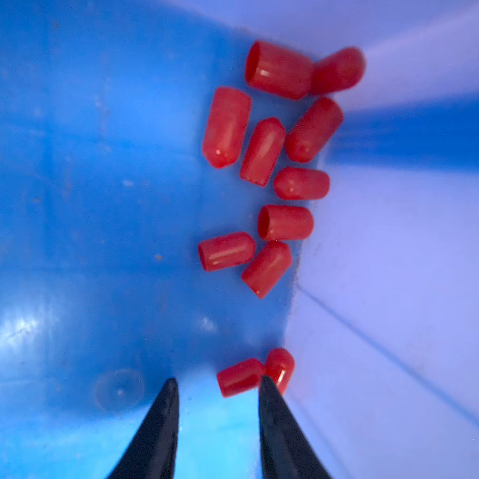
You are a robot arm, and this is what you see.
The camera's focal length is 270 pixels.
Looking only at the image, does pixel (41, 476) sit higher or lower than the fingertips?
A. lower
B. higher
A

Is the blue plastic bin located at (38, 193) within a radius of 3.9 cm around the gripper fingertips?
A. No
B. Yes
A

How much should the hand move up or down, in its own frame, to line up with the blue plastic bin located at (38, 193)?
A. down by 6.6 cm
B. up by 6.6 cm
B

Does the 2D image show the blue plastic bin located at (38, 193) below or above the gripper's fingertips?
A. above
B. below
A

